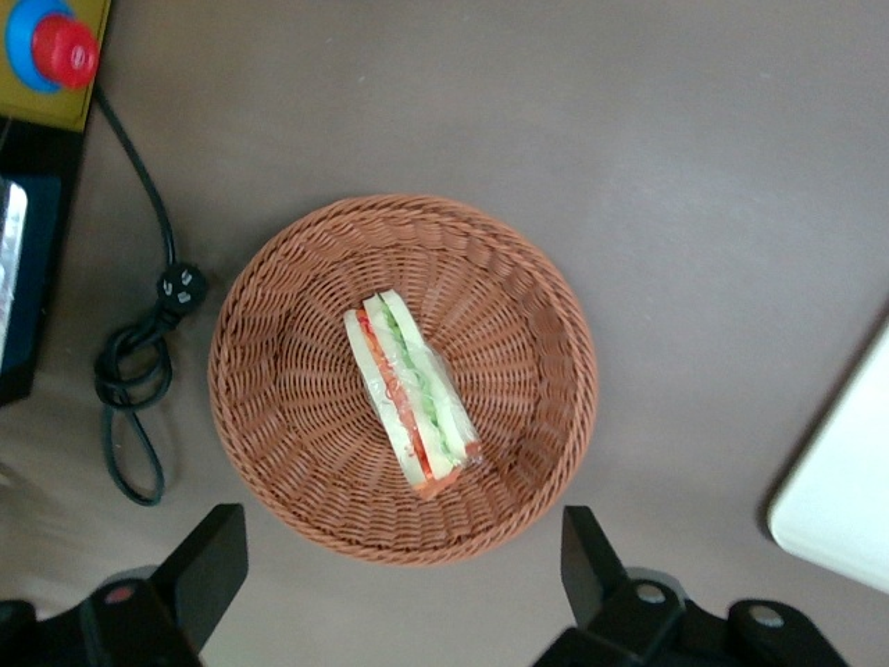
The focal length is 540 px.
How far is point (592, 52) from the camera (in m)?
0.397
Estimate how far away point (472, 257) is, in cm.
41.5
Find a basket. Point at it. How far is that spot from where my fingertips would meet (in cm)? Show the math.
Where the fingertips would meet: pixel (408, 513), depth ≈ 16.3 cm
Basket: pixel (300, 416), depth ≈ 45.5 cm
Ahead = object depth - fingertip depth = 45.5 - 16.3 = 29.2 cm
Right of the fingertips ≈ -11.3 cm
Down from the fingertips ≈ 1.1 cm
Distance = √(ahead² + right² + down²) = √(29.2² + (-11.3)² + 1.1²) = 31.3 cm
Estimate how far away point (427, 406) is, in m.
0.357
